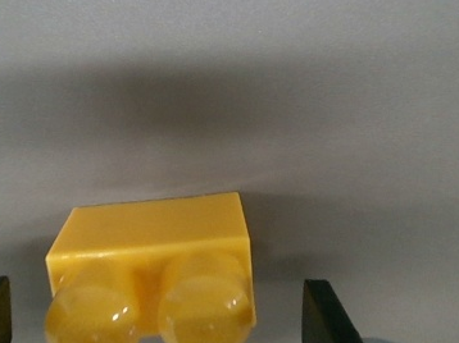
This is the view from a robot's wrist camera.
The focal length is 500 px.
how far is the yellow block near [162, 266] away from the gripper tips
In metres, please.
I'd put it at 0.02 metres.

